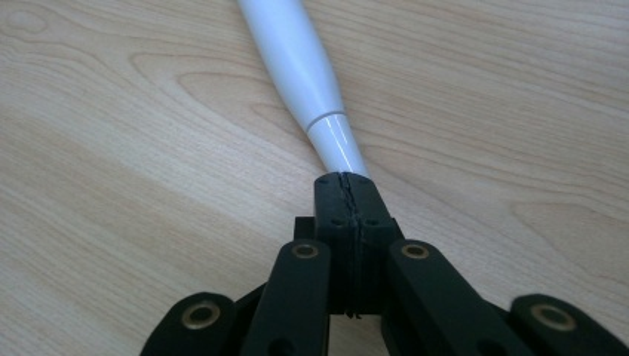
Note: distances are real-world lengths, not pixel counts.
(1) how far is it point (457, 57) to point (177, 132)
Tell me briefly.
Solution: Approximately 0.125 m.
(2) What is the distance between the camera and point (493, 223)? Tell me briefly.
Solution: I'd estimate 0.116 m.
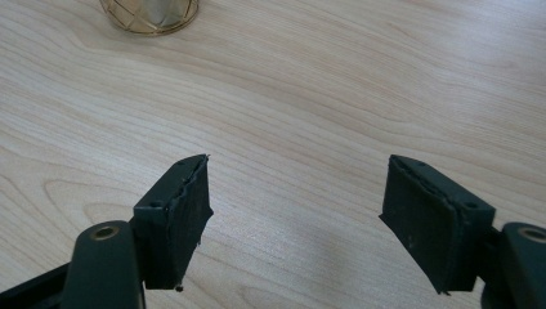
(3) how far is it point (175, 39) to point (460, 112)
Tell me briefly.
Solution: Approximately 0.206 m.
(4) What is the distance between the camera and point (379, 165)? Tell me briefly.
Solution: I'd estimate 0.161 m.
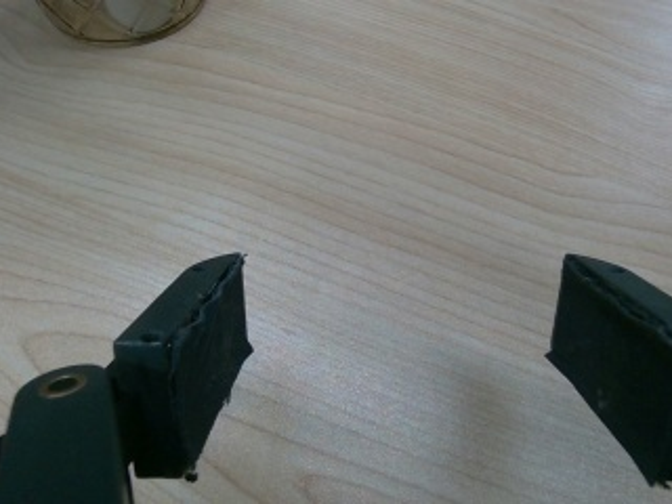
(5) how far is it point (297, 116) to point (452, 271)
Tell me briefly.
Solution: Approximately 0.085 m.
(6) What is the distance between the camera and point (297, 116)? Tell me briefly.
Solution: I'd estimate 0.177 m.
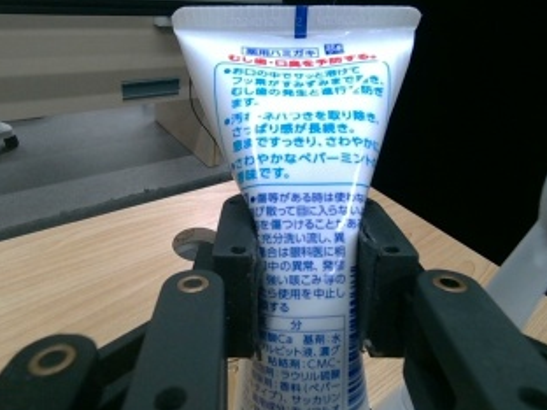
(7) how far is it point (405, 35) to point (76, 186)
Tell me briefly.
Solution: Approximately 1.413 m.
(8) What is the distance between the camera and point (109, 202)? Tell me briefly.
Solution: I'd estimate 1.265 m.
